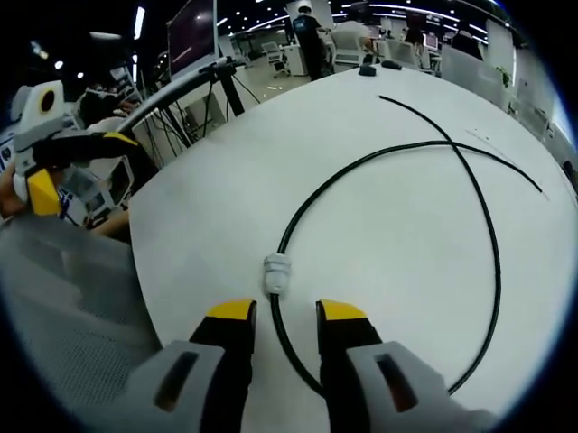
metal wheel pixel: Not in the image
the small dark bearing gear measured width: No small dark bearing gear in this image
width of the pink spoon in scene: No pink spoon in this image
